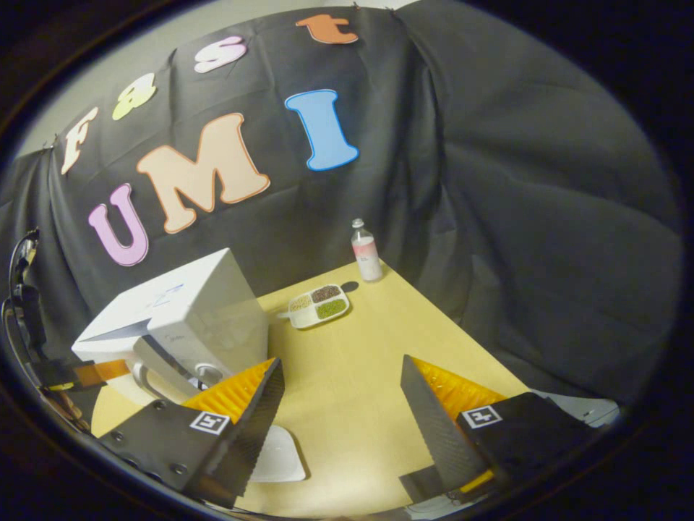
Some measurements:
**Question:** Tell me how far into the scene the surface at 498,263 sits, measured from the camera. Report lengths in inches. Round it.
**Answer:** 26 inches

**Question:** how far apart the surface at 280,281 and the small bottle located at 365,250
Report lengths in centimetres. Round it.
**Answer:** 32 centimetres

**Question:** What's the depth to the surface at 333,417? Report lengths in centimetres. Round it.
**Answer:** 28 centimetres

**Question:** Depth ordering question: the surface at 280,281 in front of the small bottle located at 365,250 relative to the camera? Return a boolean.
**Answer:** false

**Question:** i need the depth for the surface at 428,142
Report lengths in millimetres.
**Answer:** 642 millimetres

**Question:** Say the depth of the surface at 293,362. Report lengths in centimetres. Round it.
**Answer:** 41 centimetres

